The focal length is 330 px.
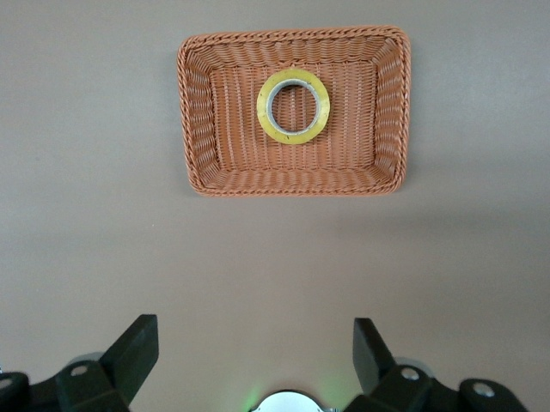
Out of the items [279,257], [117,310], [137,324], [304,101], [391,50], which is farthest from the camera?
[117,310]

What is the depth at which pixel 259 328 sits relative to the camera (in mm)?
668

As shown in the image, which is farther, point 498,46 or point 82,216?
point 82,216

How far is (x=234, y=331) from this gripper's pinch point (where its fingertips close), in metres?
0.548

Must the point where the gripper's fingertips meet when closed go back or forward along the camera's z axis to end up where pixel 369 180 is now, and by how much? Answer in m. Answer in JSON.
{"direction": "forward", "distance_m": 0.382}

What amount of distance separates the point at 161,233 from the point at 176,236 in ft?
0.095

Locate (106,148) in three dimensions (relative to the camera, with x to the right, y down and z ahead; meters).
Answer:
(-0.311, -0.113, 0.604)

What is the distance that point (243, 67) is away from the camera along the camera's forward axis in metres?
0.549

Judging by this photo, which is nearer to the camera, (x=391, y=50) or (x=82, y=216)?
(x=391, y=50)

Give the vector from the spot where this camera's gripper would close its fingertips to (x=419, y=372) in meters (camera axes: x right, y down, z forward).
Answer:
(0.055, -0.011, -0.059)

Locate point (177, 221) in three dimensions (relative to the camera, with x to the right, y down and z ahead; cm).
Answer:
(-18.9, 2.1, 62.7)

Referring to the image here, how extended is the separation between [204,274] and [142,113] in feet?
1.042

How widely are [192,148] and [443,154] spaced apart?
421mm

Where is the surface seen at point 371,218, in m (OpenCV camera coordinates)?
(0.169, 0.016, 0.598)

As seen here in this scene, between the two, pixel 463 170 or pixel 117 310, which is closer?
pixel 463 170

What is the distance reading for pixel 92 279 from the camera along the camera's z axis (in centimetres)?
67.0

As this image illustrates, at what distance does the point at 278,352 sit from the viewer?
67.8cm

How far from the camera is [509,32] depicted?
513 mm

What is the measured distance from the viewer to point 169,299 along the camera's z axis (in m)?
0.668

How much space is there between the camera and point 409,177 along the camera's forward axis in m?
0.576

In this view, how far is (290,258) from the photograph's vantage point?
0.628m

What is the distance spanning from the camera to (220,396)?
2.347 feet

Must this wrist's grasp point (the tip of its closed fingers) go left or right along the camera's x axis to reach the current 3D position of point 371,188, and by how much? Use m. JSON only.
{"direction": "right", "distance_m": 0.159}

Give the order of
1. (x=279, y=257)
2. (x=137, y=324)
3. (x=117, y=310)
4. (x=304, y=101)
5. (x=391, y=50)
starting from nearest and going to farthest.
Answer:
(x=137, y=324) < (x=391, y=50) < (x=304, y=101) < (x=279, y=257) < (x=117, y=310)

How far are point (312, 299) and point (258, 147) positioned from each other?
0.306 metres

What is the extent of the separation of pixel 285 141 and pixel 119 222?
363 millimetres

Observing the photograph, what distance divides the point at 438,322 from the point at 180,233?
52.4 cm
